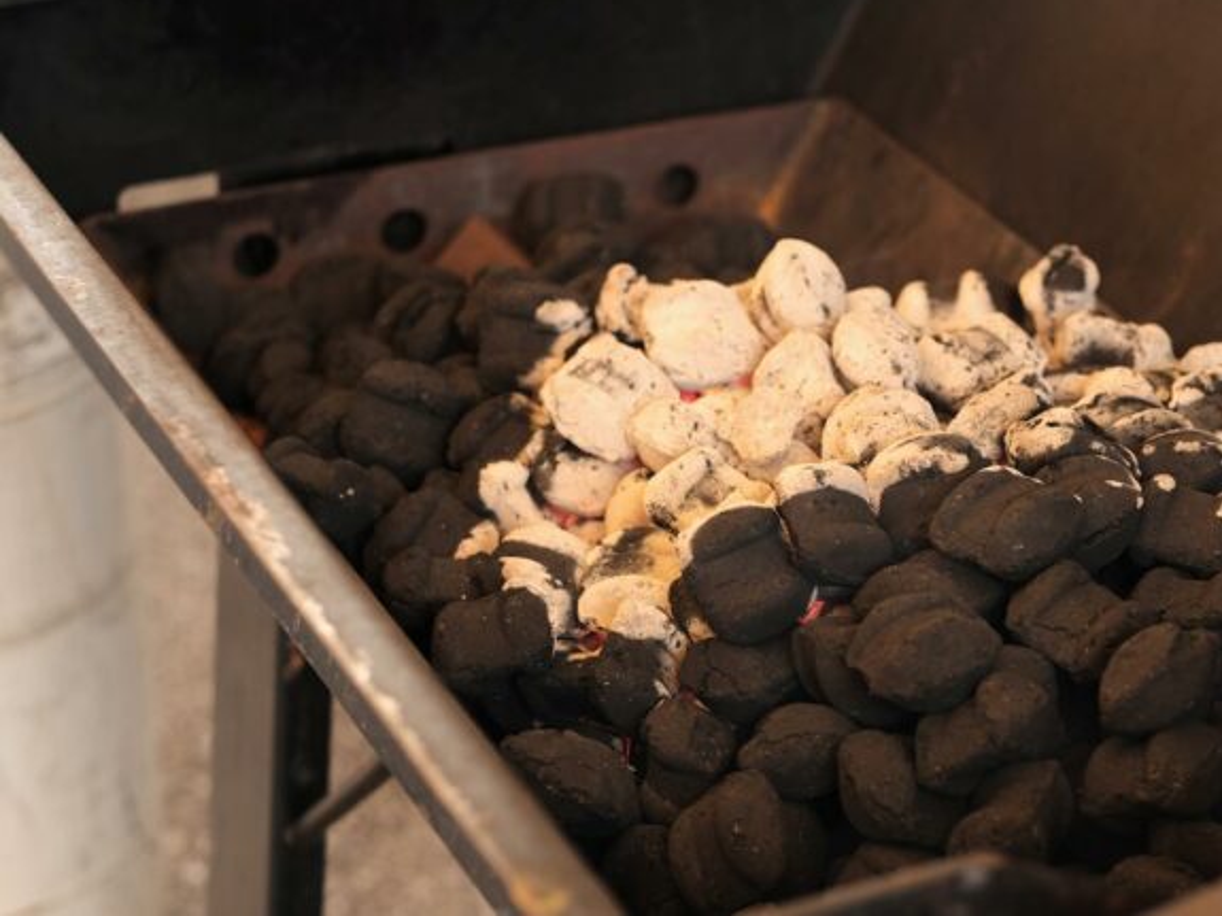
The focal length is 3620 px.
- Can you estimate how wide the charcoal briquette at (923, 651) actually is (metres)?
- 0.05m
